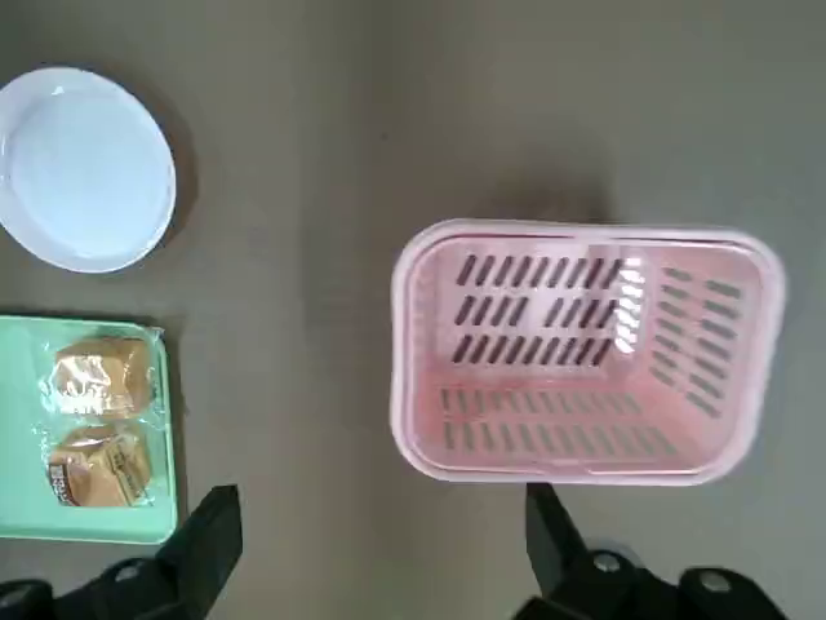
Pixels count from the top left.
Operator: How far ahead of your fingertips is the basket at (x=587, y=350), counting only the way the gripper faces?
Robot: 36 centimetres
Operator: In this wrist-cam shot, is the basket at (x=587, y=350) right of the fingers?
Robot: yes
